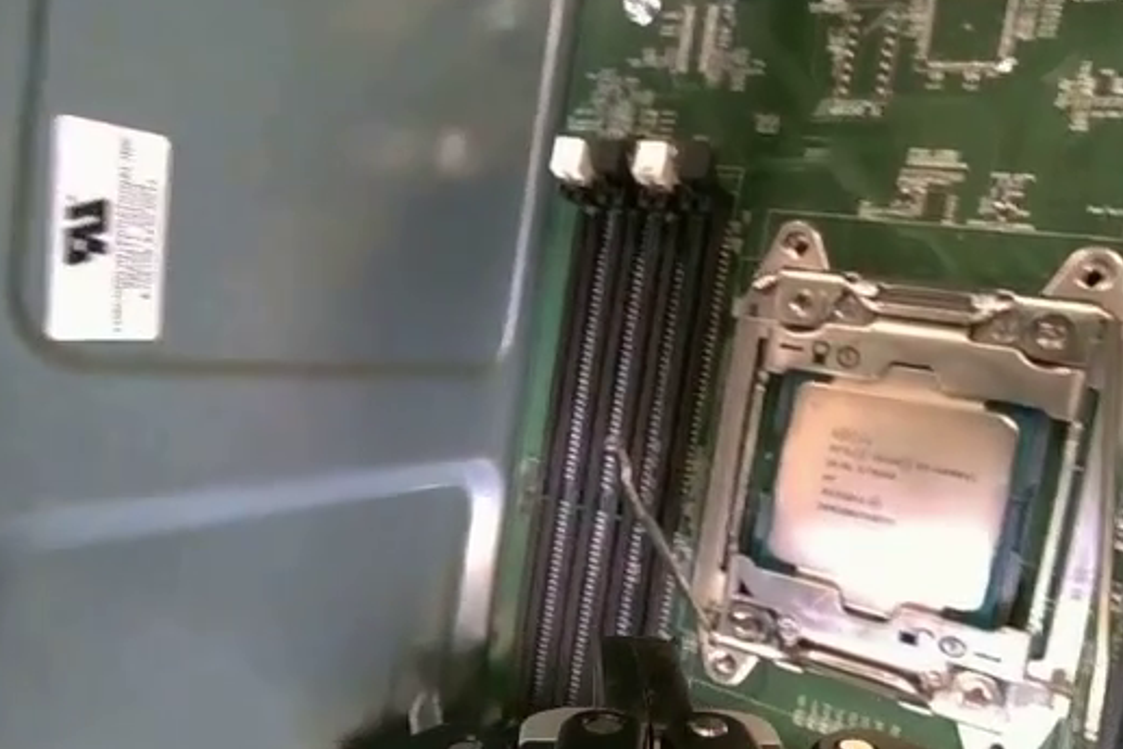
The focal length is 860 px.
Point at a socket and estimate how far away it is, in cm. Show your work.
Pixel: (919, 483)
Opposite edges: (713, 464), (1115, 521)
Span in the image = sqrt((1115 - 713)**2 + (521 - 464)**2) = 406 px
Physical span ~ 7.7 cm
Depth = focal length * physical span / span in the image = 860 * 7.7 / 406 = 16.3 cm
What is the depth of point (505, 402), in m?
0.213
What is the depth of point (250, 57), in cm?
13.4
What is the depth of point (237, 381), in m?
0.143
